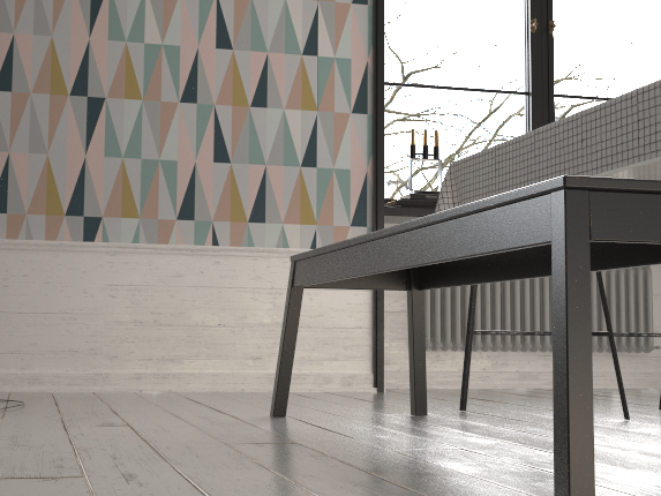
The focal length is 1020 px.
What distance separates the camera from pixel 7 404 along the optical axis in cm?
325

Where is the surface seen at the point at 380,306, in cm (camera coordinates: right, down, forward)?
(21, 25, 435)

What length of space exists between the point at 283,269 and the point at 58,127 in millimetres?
1091

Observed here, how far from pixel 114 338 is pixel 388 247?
2.19m

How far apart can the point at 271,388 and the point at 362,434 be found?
1.80 metres

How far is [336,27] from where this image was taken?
4.44 meters

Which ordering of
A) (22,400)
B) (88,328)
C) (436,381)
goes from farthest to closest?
(436,381)
(88,328)
(22,400)

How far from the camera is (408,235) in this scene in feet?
6.64

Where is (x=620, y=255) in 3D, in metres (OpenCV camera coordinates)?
(0.55, 0.01, 1.99)

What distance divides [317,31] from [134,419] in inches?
88.1

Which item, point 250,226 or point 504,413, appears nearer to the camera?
point 504,413

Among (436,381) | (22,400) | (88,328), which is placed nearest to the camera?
(22,400)

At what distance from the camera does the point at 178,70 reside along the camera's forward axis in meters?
4.22

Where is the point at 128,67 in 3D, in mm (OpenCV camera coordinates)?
(-834, -746, 4161)

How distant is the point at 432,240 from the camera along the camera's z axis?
6.26 feet

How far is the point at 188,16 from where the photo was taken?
4251 millimetres

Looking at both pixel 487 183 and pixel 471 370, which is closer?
pixel 487 183

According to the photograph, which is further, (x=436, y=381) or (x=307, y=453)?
(x=436, y=381)

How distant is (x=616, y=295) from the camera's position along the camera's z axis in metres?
4.96

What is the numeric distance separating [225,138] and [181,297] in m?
0.69

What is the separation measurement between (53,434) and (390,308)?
2572 mm

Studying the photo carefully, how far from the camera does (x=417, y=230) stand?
199 centimetres

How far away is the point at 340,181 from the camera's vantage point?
14.4 feet
